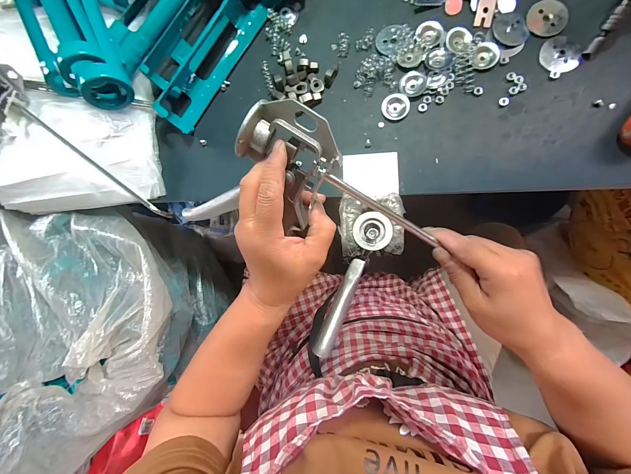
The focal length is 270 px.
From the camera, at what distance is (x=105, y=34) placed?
33.9 cm

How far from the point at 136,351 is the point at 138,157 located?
0.26 meters

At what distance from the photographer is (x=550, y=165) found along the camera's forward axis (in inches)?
13.19

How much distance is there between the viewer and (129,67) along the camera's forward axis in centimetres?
37.3

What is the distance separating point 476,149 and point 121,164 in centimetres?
48.7

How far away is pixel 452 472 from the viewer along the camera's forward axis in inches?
7.59

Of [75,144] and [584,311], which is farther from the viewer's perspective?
[584,311]

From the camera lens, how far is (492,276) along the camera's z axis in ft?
0.72

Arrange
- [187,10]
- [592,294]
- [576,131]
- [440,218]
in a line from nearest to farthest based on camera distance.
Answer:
[576,131] < [187,10] < [592,294] < [440,218]

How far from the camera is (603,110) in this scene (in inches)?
13.15

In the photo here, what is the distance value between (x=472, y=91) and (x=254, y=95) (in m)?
0.29

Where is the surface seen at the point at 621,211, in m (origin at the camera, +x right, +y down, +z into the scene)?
(0.604, -0.051, 0.539)

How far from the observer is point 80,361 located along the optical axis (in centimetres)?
33.0

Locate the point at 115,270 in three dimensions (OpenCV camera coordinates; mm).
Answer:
(-316, 52, 431)

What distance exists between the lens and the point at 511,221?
87.8 centimetres

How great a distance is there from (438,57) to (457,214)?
0.74 meters

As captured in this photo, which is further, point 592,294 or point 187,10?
point 592,294

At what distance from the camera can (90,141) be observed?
395mm

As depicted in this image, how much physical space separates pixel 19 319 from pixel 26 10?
45.6 centimetres

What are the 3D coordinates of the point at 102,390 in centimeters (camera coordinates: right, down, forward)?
(-26.1, 18.8, 33.5)

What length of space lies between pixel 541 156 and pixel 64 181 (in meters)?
0.66

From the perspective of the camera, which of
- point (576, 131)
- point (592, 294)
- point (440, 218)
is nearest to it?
point (576, 131)

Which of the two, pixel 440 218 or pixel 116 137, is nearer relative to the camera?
pixel 116 137
